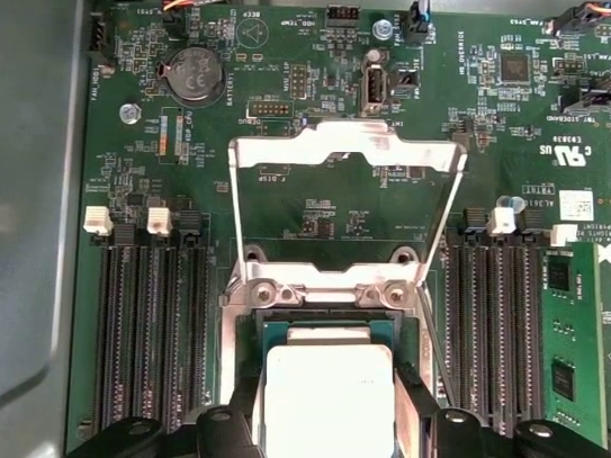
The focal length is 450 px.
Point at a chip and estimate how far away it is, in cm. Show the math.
Location: (563, 373)
Edges: (562, 362), (563, 396)
Span in the image = √((563 − 562)² + (396 − 362)²) = 34 px
True span ≈ 1.1 cm
Distance = focal length × true span / span in the image = 450 × 1.1 / 34 = 14.6 cm
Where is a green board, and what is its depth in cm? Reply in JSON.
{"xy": [495, 75], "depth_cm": 17.2}
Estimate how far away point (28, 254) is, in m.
0.136
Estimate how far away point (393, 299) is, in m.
0.156
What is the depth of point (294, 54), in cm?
17.0
